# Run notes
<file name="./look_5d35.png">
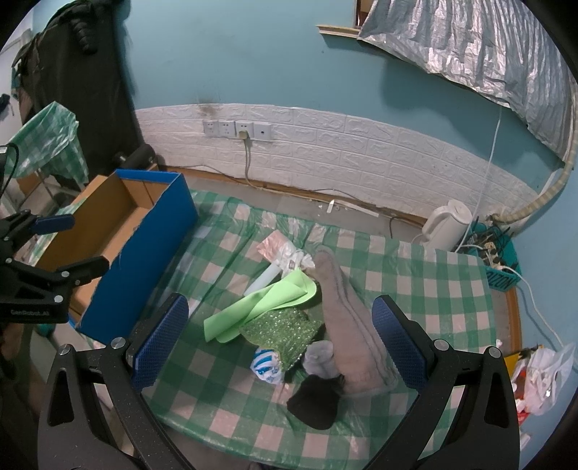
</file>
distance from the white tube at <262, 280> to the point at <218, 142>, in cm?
Around 83.3 centimetres, point to point.

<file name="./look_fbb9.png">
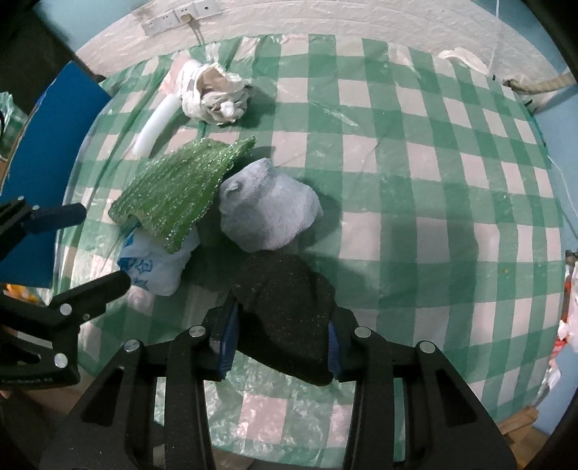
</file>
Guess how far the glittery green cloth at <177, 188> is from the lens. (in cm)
Its depth is about 12.1 centimetres.

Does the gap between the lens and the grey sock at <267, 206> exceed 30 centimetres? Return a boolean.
False

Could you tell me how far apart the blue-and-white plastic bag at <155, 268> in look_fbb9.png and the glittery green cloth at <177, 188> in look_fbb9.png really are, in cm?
It comes to 5.0 centimetres.

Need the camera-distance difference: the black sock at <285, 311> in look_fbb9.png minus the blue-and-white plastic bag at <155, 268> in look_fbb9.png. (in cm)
Approximately -2.6 centimetres.

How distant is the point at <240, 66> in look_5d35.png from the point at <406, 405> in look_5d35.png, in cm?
Around 101.9 centimetres, point to point.

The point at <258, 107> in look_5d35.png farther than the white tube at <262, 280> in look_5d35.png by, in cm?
The gap is 43.2 centimetres.

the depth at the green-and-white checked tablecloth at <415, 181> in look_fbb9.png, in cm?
Approximately 15.1 centimetres.

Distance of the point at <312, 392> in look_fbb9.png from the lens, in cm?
Roughly 11.6 centimetres.

